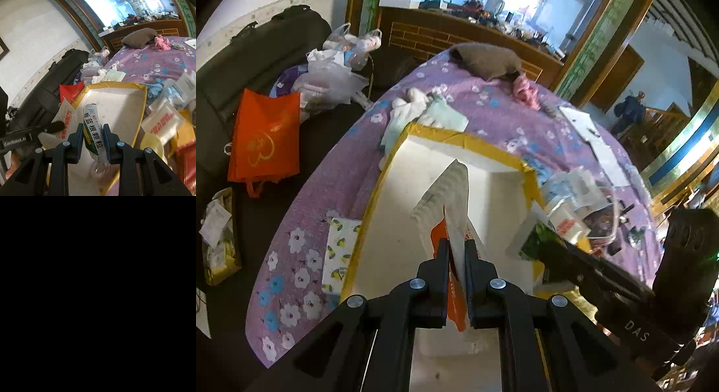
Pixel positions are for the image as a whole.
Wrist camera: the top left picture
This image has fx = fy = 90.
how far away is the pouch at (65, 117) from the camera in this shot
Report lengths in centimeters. 16.9 centimeters
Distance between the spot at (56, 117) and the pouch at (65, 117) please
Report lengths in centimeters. 1.8 centimeters
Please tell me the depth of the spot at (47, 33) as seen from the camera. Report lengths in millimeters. 1065 millimeters
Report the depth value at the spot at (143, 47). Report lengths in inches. 16.0 inches
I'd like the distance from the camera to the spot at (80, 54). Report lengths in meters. 1.283 meters
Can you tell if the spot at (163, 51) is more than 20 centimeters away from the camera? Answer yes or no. Yes
